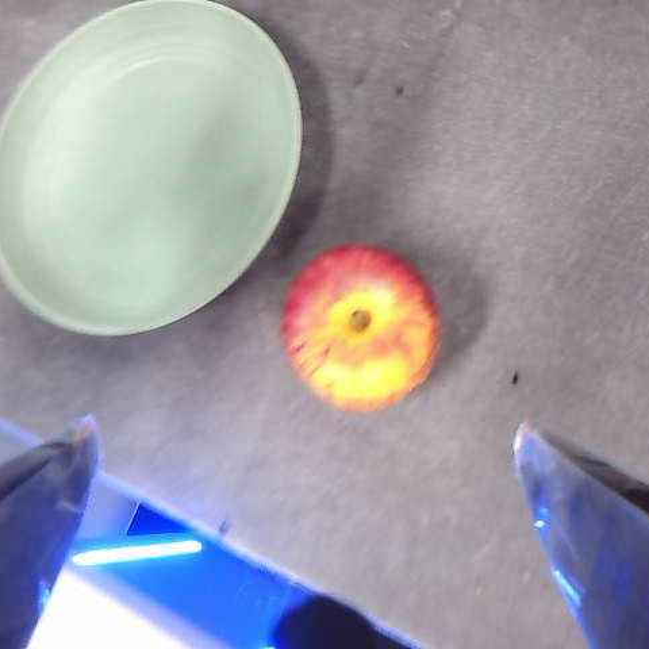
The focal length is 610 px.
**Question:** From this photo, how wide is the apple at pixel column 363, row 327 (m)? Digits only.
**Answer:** 0.064

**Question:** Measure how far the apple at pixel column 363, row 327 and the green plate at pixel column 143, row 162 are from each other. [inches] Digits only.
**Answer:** 7.8

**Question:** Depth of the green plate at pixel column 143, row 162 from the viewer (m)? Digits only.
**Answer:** 0.373

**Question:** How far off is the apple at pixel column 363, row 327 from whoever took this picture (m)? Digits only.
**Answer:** 0.252

